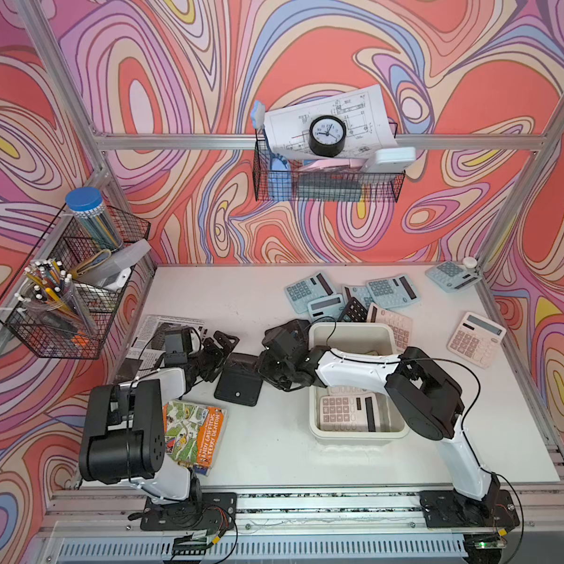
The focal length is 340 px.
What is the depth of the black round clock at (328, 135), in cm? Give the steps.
Endpoints: (328, 113), (328, 157)
Real size ≈ 10.1 cm
Apparent size = 157 - 113 = 44 px
Distance = focal length · real size / apparent size = 340 · 10.1 / 44 = 78.0 cm
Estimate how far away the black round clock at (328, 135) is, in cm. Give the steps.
Endpoints: (309, 135), (346, 135)
Real size ≈ 8.6 cm
Apparent size = 346 - 309 = 37 px
Distance = focal length · real size / apparent size = 340 · 8.6 / 37 = 79.0 cm
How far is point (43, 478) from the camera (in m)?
0.746
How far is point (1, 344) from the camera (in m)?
0.608
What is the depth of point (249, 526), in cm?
73.4
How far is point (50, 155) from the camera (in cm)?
76.8
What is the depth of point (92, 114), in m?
0.862
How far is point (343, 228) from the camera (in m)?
1.160
